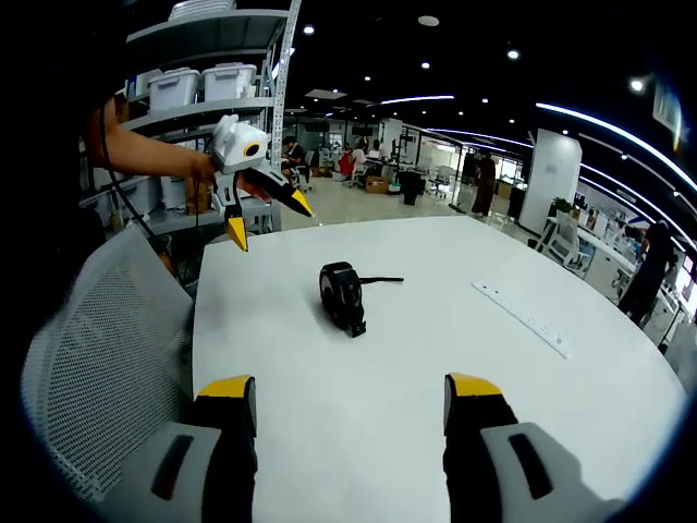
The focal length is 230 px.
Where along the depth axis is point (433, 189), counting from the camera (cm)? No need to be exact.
Somewhere near 519 centimetres.
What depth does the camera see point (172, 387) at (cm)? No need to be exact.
Somewhere near 20 centimetres.
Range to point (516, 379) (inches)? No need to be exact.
Looks like 10 inches.
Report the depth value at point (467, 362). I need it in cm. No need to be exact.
Approximately 30 centimetres.
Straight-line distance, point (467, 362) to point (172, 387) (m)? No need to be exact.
Roughly 0.42 metres.
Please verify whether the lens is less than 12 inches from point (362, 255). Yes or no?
no
